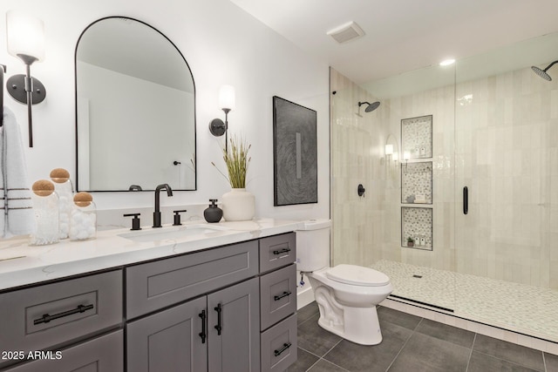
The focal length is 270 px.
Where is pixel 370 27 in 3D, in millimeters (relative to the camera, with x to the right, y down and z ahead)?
(786, -1357, 2311)

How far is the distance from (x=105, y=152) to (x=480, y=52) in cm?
342

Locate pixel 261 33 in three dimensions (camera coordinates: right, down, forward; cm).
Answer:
(-14, -127, 225)

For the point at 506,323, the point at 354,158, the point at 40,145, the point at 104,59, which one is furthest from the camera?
the point at 354,158

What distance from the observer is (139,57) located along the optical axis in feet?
5.05

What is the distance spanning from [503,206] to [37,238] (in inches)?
164

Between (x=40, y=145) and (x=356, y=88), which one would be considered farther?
(x=356, y=88)

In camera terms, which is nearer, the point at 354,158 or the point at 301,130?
the point at 301,130

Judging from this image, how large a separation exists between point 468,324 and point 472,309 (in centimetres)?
26

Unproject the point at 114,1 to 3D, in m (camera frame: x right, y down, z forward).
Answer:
(-0.87, -0.97, 1.42)

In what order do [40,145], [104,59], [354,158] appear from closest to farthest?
[40,145]
[104,59]
[354,158]

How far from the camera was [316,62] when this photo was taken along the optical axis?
2.83 metres

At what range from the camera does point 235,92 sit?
80.1 inches

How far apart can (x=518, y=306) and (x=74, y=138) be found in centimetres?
367

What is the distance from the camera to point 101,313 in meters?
0.82

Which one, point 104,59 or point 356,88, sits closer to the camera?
point 104,59

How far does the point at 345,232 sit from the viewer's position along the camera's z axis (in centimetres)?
316

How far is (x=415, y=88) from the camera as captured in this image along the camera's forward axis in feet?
11.2

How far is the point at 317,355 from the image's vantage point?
1.88 m

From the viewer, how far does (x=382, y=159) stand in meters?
3.69

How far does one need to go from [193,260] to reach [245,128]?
126cm

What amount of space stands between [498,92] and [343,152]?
77.1 inches

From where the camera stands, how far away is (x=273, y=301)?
144 centimetres
